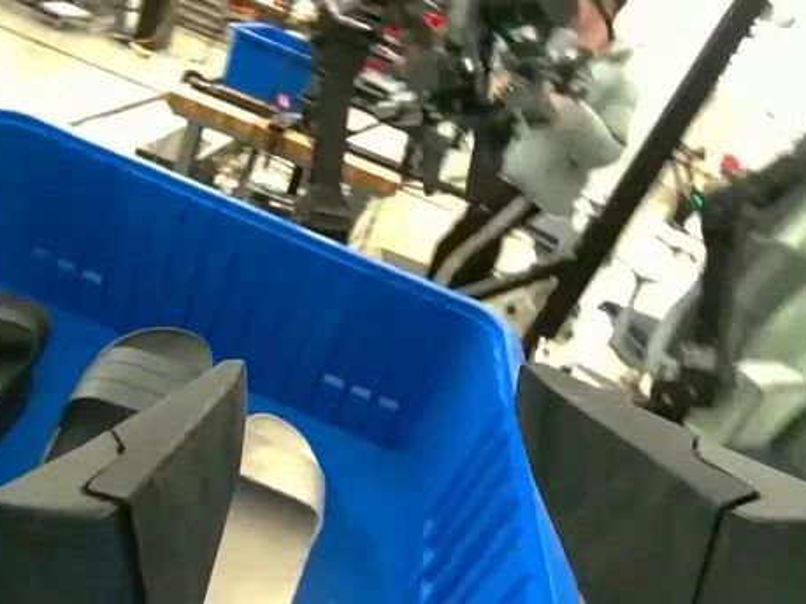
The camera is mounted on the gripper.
[request] tool tip to the light grey slide at (274, 524), distance please
(a) 724mm
(b) 403mm
(c) 1300mm
(d) 224mm
[reply] b
